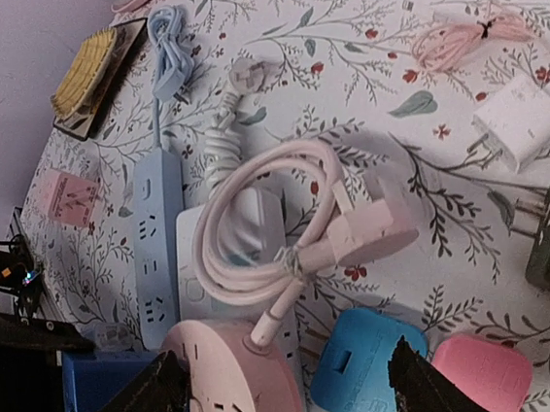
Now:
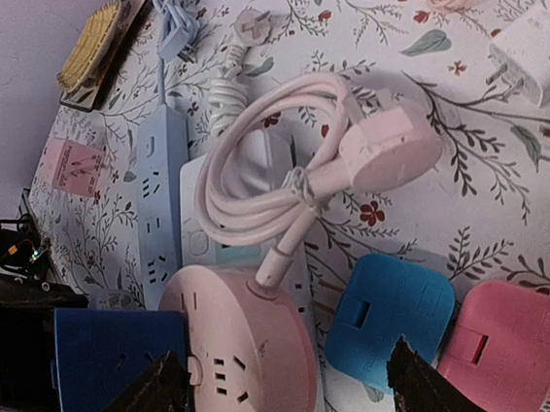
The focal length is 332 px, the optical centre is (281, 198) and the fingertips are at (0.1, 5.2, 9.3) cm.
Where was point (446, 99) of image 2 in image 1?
[429, 163]
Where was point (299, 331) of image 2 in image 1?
[288, 381]
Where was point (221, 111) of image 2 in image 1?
[215, 164]
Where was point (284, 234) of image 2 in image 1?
[276, 300]
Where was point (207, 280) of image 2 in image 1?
[206, 335]
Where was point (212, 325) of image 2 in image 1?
[211, 374]
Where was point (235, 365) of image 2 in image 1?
[234, 411]
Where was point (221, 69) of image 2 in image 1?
[215, 117]
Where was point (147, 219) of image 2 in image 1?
[144, 260]
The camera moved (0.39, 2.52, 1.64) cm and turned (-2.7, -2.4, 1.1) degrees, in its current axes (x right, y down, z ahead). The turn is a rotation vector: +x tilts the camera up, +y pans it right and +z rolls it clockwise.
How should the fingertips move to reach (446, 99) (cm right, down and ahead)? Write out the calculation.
In image 1: (429, 163)
Lens distortion: too large to triangulate
Depth by eye ≈ 17.2 cm
Right of the camera ≈ 9.7 cm
Down from the camera ≈ -5.8 cm
From the fingertips = (right, down, depth) - fingertips = (9.7, -5.8, 17.2) - (0.1, 5.2, 9.3) = (9.6, -11.0, 7.9) cm
Between the fingers? no
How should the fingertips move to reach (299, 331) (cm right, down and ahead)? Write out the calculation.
In image 1: (288, 381)
Lens distortion: too large to triangulate
Depth by eye ≈ 13.3 cm
Right of the camera ≈ 0.8 cm
Down from the camera ≈ 5.6 cm
From the fingertips = (right, down, depth) - fingertips = (0.8, 5.6, 13.3) - (0.1, 5.2, 9.3) = (0.7, 0.4, 4.0) cm
Between the fingers? no
